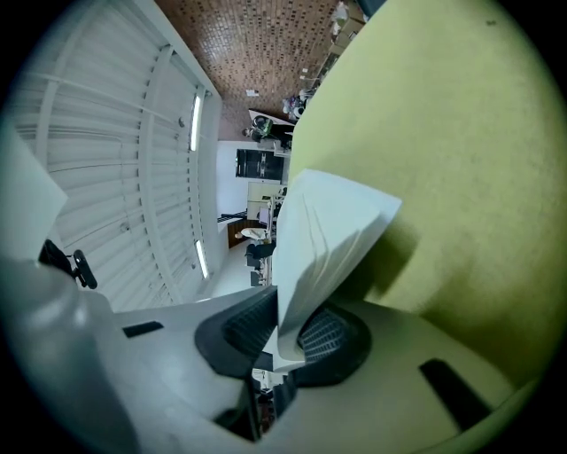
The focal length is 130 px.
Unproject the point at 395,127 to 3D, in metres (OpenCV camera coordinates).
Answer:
(0.077, -0.066, 0.065)

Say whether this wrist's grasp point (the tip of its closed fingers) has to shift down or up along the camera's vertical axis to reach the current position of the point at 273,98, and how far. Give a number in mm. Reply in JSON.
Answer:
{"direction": "up", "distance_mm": 3412}

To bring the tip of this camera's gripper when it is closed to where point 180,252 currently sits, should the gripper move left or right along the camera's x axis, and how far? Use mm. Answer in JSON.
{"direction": "left", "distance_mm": 2584}

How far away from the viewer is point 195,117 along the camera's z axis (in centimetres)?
201.4

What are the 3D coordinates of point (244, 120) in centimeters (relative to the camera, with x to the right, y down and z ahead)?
(-154.1, -396.4, 433.4)

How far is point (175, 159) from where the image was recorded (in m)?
2.246

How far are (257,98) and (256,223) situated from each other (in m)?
4.990

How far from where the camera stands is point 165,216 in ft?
7.215

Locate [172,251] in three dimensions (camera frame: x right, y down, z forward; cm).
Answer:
(-254.0, 65.1, 247.1)

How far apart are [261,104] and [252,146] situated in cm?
468.1

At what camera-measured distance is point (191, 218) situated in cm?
328.3

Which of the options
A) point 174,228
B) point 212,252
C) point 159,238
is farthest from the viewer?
point 212,252

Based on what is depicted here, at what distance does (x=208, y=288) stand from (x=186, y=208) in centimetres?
245.5

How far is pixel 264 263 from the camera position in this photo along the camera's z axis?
3.092 m

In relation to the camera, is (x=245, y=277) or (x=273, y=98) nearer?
(x=273, y=98)

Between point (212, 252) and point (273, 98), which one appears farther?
point (212, 252)

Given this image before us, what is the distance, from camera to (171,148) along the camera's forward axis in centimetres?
202.4

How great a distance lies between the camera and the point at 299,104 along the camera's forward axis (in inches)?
98.69

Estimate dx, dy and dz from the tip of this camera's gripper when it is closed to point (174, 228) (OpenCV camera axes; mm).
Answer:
(-2497, 77, 2421)

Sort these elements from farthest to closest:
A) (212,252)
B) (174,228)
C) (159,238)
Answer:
(212,252)
(174,228)
(159,238)

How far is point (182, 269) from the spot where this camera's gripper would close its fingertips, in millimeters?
3981

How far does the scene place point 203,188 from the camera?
3.390 meters

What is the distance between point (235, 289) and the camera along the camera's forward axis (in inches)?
144.67

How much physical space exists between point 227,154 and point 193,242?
6.215 meters

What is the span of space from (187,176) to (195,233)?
1.645 meters

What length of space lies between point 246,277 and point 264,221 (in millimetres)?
2481

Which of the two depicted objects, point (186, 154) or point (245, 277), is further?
point (245, 277)
